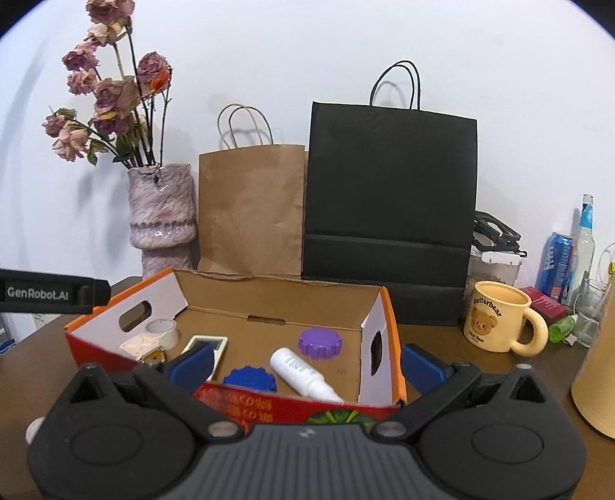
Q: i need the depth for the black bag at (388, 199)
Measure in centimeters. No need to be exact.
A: It's roughly 38cm from the lens.
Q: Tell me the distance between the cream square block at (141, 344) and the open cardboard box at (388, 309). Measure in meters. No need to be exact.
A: 0.28m or so.
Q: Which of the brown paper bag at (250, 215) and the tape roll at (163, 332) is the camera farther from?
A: The brown paper bag is the more distant one.
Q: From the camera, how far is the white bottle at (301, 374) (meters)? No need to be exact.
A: I'd say 0.26m.
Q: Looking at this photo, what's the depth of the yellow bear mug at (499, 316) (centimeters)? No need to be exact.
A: It's about 32cm away.
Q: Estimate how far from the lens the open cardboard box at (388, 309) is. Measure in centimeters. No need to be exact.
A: The camera is 30cm from the open cardboard box at (388, 309).
